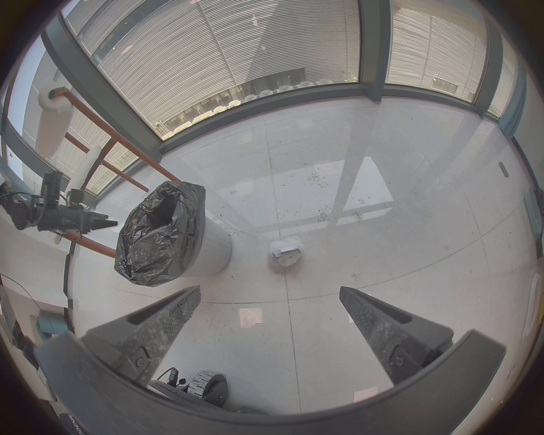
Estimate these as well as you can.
The actual distance between pixel (377, 235) and pixel (270, 262) is close to 32.6 centimetres.
Out of pixel (274, 195) and pixel (255, 332), the one further from the camera is pixel (274, 195).
The z-distance from the camera to pixel (385, 241) is 35.2 centimetres.
For pixel (372, 167) versus pixel (377, 235), closer to the camera is pixel (377, 235).
Pixel (270, 262) is at a depth of 42.3 centimetres.
Measured from the camera, pixel (363, 172) is 44.6 centimetres away.
Measured point to point, pixel (385, 241) and pixel (274, 195) are 38.0 centimetres apart.
